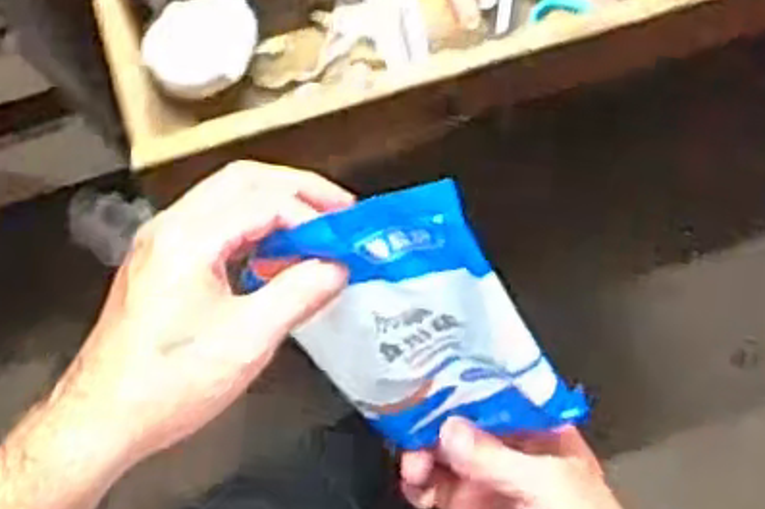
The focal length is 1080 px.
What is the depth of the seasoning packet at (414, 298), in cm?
48.9
